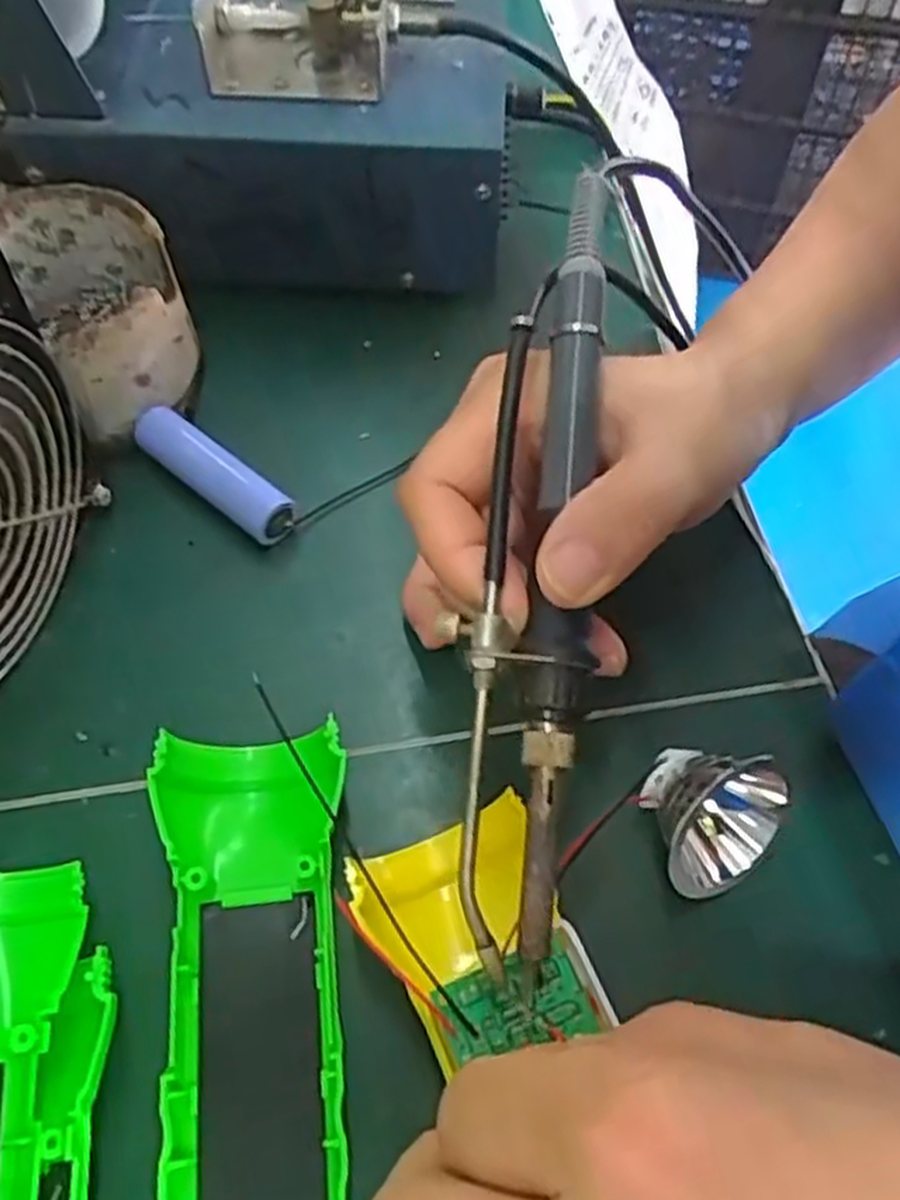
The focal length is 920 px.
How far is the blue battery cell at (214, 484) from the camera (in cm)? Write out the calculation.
Opposite edges: (142, 415), (287, 531)
True size parallel to the image plane ≈ 6.5 cm
Size in pixels = √((287 - 142)² + (531 - 415)²) = 186 px
Distance from the camera = focal length × true size / size in pixels = 920 × 6.5 / 186 = 32.2 cm
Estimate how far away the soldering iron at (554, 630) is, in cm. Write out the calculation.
Opposite edges: (579, 176), (533, 986)
True size parallel to the image plane ≈ 20.6 cm
Size in pixels = √((579 - 533)² + (986 - 176)²) = 811 px
Distance from the camera = focal length × true size / size in pixels = 920 × 20.6 / 811 = 23.4 cm
